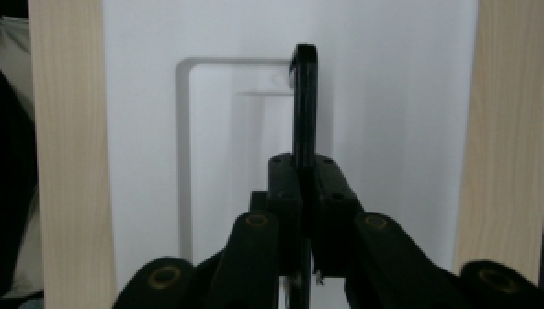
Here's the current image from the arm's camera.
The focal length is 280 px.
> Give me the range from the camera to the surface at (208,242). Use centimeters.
The surface at (208,242) appears at a camera distance of 30.8 centimetres.
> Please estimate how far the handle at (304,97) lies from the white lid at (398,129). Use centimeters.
Going straight from the handle at (304,97) to the white lid at (398,129) covers 26.7 centimetres.
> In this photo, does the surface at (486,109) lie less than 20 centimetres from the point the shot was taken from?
no
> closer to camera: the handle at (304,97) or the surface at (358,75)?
Weighing the handle at (304,97) against the surface at (358,75) for camera distance, the nearer is the handle at (304,97).
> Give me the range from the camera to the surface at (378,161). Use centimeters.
Measured from the camera, the surface at (378,161) is 32.4 centimetres away.
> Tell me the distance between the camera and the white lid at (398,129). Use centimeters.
In this image, the depth of the white lid at (398,129) is roughly 32.4 centimetres.
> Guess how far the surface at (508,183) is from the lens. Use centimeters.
The estimated depth of the surface at (508,183) from the camera is 35.4 centimetres.
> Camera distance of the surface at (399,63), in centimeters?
In this image, the depth of the surface at (399,63) is roughly 31.7 centimetres.
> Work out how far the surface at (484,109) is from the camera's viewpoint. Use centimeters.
The surface at (484,109) appears at a camera distance of 34.0 centimetres.
